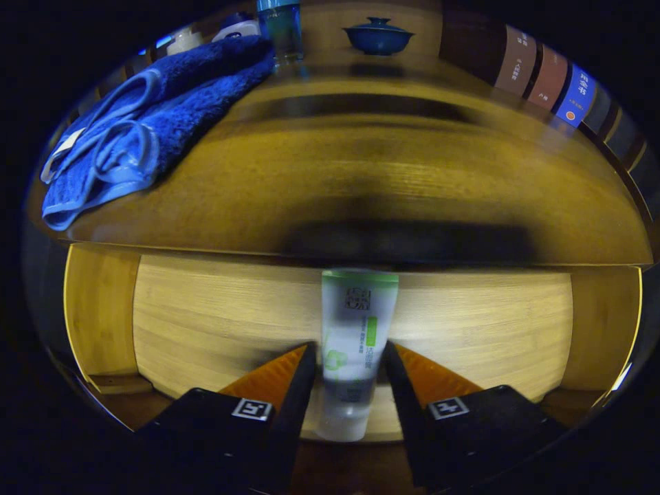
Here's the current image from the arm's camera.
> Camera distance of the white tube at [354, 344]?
Around 11.8 cm.
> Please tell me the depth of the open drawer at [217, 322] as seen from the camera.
Around 15.9 cm.
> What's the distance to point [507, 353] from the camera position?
Around 12.2 cm.
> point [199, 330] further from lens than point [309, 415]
Yes.
